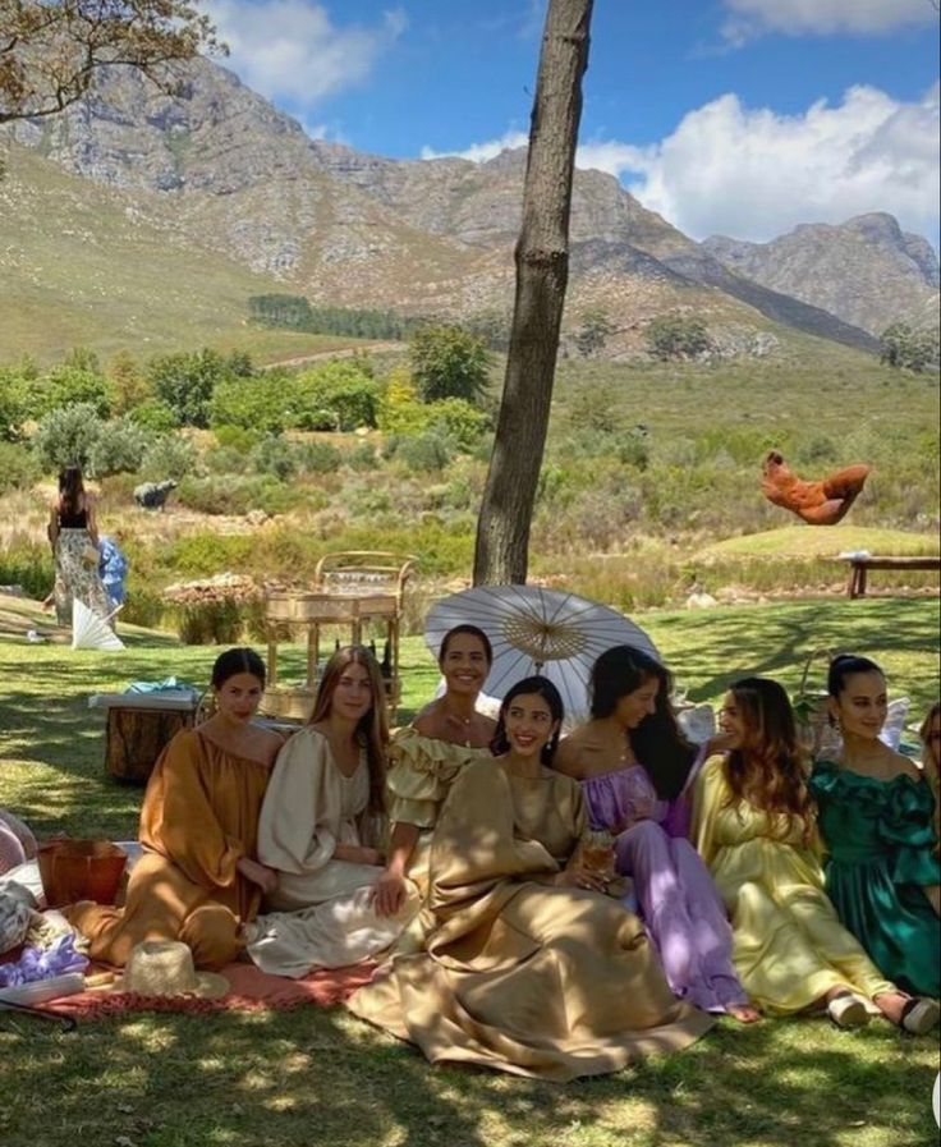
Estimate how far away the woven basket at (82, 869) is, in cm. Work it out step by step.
Endpoints: (38, 864), (127, 864)
Real size ~ 28.7 cm
Size in pixels = 127 - 38 = 89 px
Focal length ~ 1370 px
Distance from the camera = focal length * real size / size in pixels = 1370 * 28.7 / 89 = 441.8 cm
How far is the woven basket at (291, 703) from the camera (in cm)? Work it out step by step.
Endpoints: (261, 703), (314, 703)
Real size ~ 27.6 cm
Size in pixels = 314 - 261 = 53 px
Distance from the camera = focal length * real size / size in pixels = 1370 * 27.6 / 53 = 713.4 cm
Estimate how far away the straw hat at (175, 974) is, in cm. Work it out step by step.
Endpoints: (120, 979), (230, 983)
Real size ~ 30.1 cm
Size in pixels = sqrt((230 - 120)**2 + (983 - 979)**2) = 110 px
Distance from the camera = focal length * real size / size in pixels = 1370 * 30.1 / 110 = 374.9 cm
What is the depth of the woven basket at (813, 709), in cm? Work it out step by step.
Endpoints: (814, 649), (814, 758)
Real size ~ 39.5 cm
Size in pixels = 758 - 649 = 109 px
Distance from the camera = focal length * real size / size in pixels = 1370 * 39.5 / 109 = 496.5 cm
